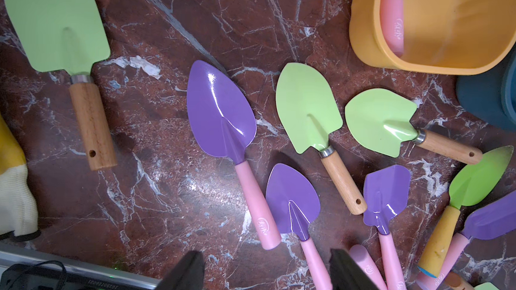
**If a right-to-left scan line sweeps across the photo, does it pass the gripper before or after the purple shovel at pixel (220, 113)?**
before

**If a vertical line through the gripper splits the frame and I delete the piece lacking the purple shovel at pixel (220, 113), is it the left or right piece that gets deleted?**
right

